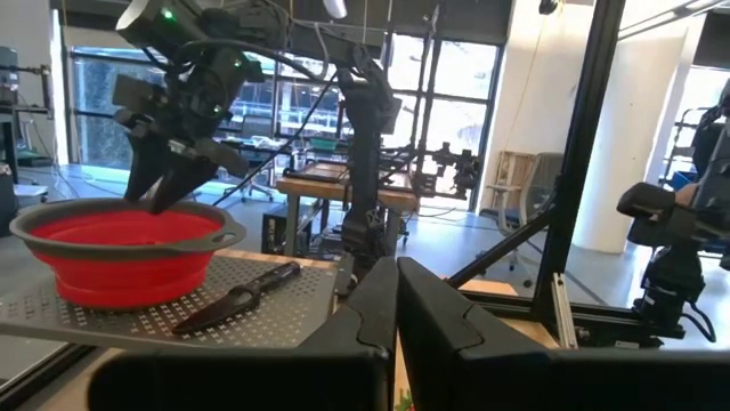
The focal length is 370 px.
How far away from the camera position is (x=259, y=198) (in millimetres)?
4218

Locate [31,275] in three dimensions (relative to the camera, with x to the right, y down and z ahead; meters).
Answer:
(-2.068, 0.411, 2.248)

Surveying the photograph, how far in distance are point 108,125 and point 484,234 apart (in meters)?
4.640

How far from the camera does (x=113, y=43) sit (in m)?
4.285

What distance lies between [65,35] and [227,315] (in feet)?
18.291

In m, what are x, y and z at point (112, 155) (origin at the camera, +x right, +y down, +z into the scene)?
(-3.155, -0.656, 4.524)

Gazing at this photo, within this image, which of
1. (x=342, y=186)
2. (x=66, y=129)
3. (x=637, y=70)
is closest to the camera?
(x=342, y=186)

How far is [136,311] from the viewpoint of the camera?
362mm

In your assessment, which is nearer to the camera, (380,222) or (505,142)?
(380,222)

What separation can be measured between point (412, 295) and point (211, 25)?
43.3 cm

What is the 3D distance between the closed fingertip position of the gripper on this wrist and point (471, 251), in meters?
3.518

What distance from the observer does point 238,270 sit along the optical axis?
1.560ft

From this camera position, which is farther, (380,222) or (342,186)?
(342,186)

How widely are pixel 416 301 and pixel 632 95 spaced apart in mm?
4473

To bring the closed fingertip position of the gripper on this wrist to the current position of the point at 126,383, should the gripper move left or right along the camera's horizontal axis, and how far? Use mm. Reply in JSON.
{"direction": "left", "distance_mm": 33}

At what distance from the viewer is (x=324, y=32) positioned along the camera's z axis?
54.0 centimetres

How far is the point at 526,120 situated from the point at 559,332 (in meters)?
3.867

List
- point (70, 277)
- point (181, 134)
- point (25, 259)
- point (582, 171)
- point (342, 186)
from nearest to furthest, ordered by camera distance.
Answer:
point (70, 277) < point (181, 134) < point (582, 171) < point (342, 186) < point (25, 259)

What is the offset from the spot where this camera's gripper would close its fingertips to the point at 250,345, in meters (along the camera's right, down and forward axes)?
(-0.116, 0.105, 0.224)

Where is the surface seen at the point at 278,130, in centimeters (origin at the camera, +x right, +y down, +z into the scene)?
(-104.9, -92.6, 437.6)

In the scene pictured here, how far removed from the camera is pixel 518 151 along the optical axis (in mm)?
4084

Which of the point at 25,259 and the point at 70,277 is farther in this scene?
the point at 25,259

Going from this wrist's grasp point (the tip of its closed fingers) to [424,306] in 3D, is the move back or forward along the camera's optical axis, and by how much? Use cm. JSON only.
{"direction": "back", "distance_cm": 3.5}

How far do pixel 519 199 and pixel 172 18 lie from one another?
3.382 meters

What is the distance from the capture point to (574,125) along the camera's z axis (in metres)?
0.657

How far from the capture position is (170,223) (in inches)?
18.98

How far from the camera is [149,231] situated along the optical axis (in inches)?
18.67
